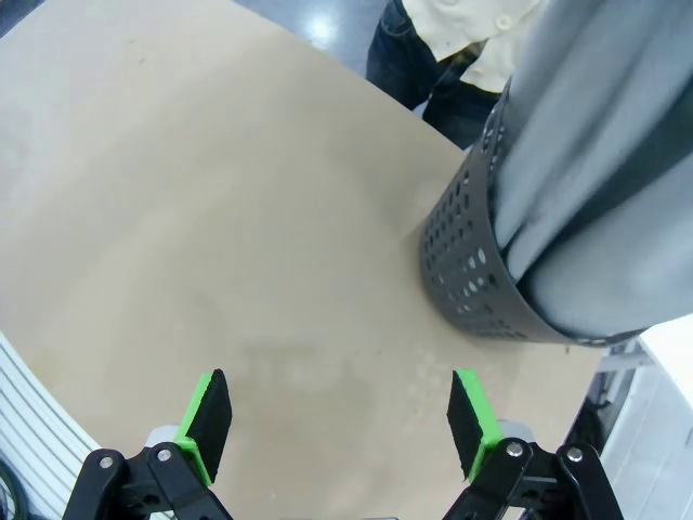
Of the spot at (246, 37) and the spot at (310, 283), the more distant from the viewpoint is the spot at (246, 37).
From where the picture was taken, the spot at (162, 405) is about 374 mm away.
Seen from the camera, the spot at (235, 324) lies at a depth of 411 mm.
